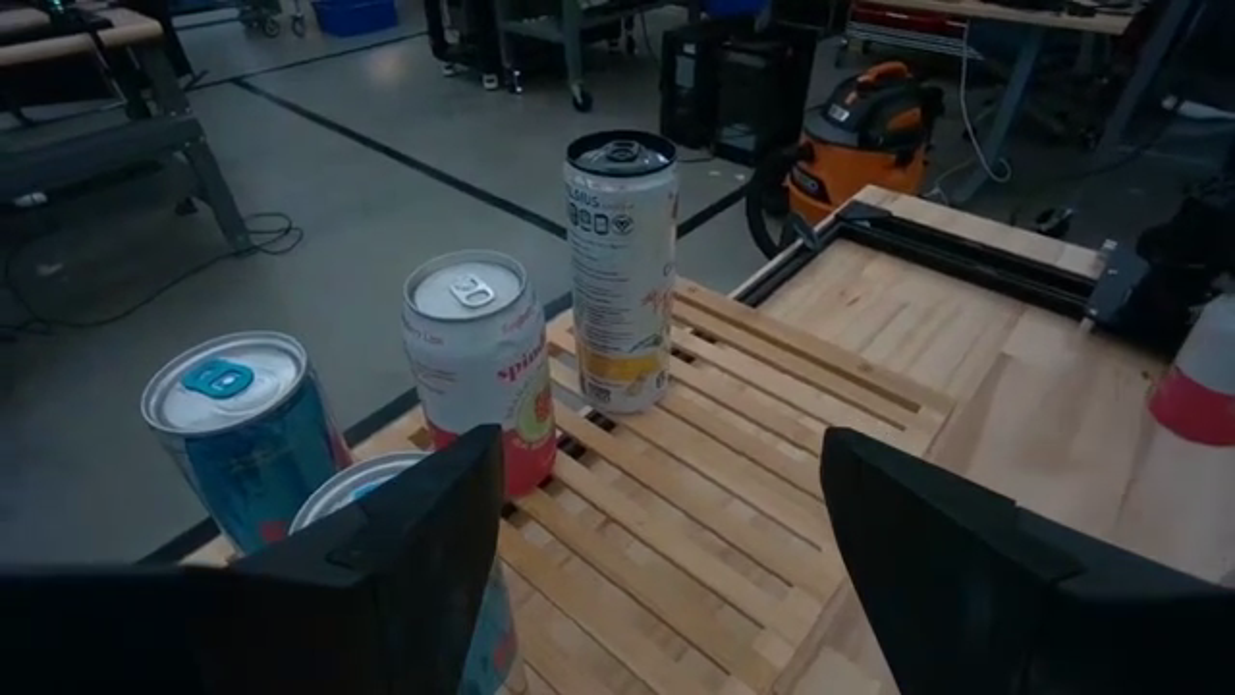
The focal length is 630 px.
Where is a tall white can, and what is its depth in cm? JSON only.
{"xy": [620, 161], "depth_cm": 29.8}
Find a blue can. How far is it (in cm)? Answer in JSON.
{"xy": [234, 404], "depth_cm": 20.4}
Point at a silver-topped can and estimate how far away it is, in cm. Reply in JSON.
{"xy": [494, 665], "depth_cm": 21.6}
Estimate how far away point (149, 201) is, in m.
2.414
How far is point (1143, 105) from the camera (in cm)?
240.1
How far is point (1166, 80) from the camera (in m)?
2.364
